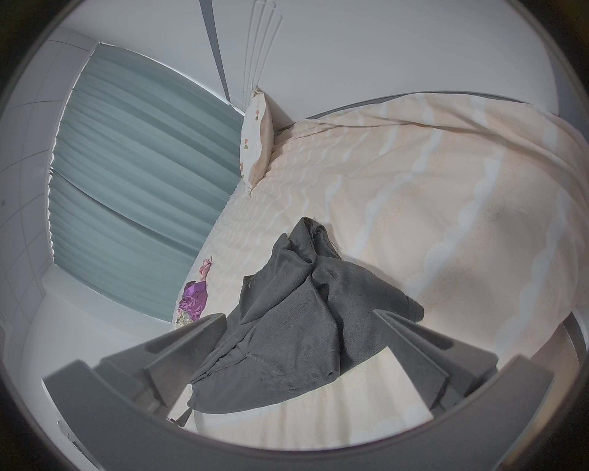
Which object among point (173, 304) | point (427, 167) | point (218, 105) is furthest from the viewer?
point (173, 304)

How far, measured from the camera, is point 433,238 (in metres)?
0.104

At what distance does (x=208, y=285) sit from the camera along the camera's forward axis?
23.77 inches

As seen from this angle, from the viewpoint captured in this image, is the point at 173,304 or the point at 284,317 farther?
the point at 173,304

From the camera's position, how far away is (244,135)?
1.949 feet

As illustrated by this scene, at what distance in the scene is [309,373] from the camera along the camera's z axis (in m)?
0.123

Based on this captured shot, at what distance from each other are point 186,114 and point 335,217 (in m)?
1.752

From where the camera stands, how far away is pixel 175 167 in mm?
1268

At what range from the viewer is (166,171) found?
49.06 inches

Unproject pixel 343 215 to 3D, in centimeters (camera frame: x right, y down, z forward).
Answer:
(6.4, -2.6, 19.5)

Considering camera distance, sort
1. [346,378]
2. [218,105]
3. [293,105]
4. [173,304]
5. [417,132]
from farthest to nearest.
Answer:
[173,304] → [218,105] → [293,105] → [417,132] → [346,378]

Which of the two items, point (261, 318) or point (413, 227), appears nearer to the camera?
point (413, 227)

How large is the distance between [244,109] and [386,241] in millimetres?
1199

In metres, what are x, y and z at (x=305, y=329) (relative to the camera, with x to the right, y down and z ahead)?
(0.013, 0.099, 0.153)

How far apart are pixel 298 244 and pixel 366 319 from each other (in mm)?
129

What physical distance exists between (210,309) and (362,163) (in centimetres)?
57.8

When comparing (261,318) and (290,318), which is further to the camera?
(261,318)

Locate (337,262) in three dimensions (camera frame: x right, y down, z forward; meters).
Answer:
(0.047, 0.028, 0.164)

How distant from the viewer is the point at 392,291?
4.14 inches

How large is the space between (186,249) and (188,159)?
103.0cm

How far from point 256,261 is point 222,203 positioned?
1.483 m

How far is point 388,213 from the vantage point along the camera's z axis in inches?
5.49

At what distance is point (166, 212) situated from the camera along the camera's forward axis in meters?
1.423
